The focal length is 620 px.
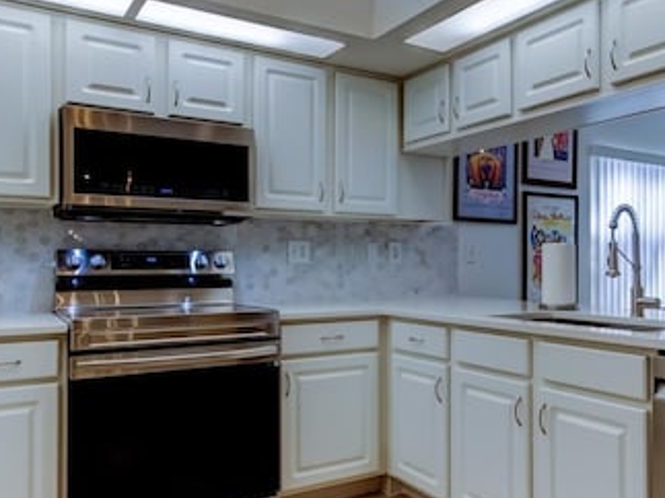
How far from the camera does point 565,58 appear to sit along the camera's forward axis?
2.21m

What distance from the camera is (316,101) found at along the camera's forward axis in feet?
9.87

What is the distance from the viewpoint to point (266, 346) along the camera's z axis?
2.50 metres

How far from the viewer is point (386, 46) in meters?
2.75

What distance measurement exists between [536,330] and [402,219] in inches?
53.8

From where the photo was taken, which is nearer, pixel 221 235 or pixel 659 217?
pixel 221 235

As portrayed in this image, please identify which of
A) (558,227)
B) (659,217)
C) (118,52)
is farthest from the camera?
(659,217)

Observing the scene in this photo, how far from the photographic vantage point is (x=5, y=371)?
7.03ft

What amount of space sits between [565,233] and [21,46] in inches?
130

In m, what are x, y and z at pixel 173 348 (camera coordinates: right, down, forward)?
(-0.56, 0.36, 2.33)

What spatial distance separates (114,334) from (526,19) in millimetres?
1929

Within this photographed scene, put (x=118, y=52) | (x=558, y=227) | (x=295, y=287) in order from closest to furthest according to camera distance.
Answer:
(x=118, y=52) < (x=295, y=287) < (x=558, y=227)

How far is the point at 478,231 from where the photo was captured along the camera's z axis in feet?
12.3

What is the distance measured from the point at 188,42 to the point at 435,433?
1.93 metres

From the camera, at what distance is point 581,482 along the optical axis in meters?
1.82

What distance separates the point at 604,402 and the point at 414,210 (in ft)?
5.56

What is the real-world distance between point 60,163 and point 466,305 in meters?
1.74

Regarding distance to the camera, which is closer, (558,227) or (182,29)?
(182,29)

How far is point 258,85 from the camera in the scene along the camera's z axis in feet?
9.42

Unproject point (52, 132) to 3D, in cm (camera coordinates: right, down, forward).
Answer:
(-104, -44, 247)

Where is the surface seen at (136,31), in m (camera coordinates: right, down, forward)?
(-0.77, -0.88, 2.61)

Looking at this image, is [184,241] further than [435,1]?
Yes

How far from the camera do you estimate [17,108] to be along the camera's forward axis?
2.42 m
